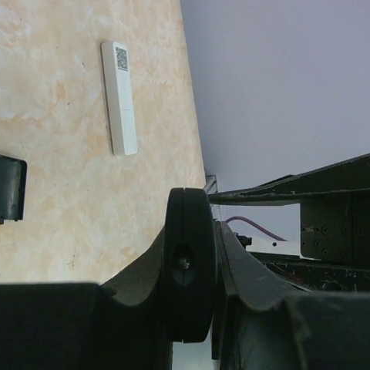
need width of the white remote at (119,98)
Answer in millimeters.
35 mm.
How do the black battery cover at (4,187) and the white remote at (119,98) compare, which is closer to the camera?
The black battery cover.
How much is the distance from the black battery cover at (4,187) to the white remote at (119,98)? Answer in millimeters.
204 mm.
how long is the white remote at (119,98) actually, not in the image
Answer in millimeters.
149 mm.
